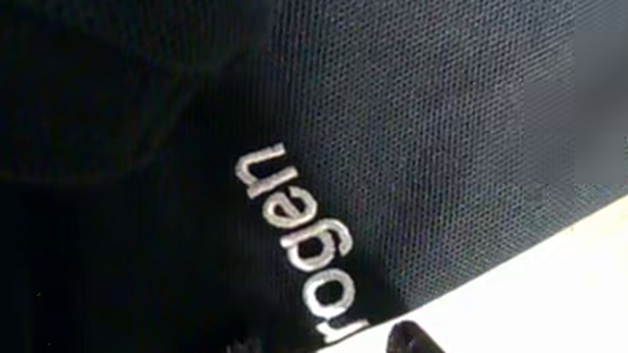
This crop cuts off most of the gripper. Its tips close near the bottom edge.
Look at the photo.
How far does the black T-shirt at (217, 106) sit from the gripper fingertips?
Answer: 1.9 in
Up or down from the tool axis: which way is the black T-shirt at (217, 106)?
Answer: up
